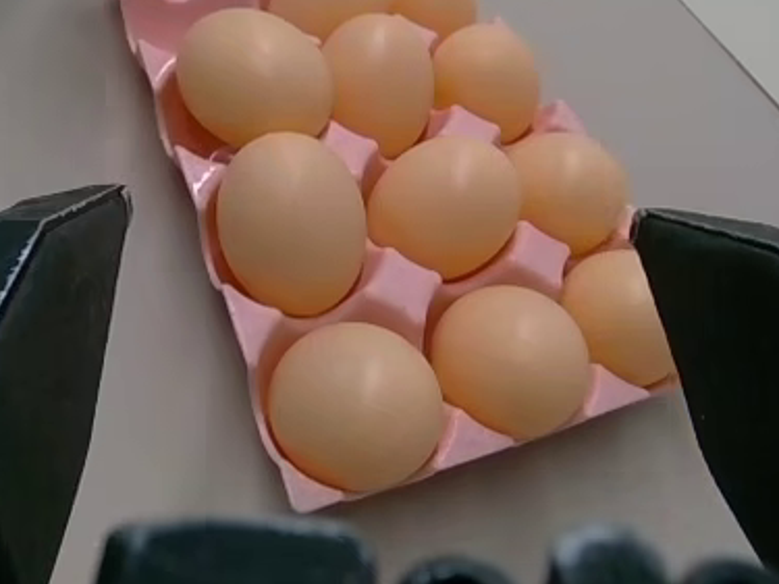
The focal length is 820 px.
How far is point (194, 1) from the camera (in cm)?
29.3
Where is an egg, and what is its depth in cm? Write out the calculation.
Position in the image: (354, 412)
Edge pixels: (293, 346), (416, 469)
Apparent size = √((416 - 293)² + (469 - 346)²) = 174 px
Real size ≈ 4.1 cm
Depth = focal length × real size / apparent size = 820 × 4.1 / 174 = 19.3 cm
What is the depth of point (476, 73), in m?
0.273
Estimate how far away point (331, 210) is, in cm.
21.6
